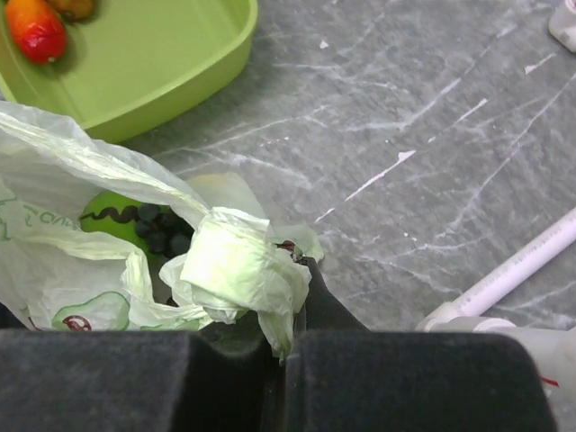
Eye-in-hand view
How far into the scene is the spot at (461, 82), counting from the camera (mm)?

Looks like 455 millimetres.

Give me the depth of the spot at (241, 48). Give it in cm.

Estimated at 41.4 centimetres.

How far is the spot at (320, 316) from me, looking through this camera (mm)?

It's about 87 millimetres away.

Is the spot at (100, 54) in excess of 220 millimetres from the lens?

Yes

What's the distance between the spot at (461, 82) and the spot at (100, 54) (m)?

Looks like 0.452 metres.

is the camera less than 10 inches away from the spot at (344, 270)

No

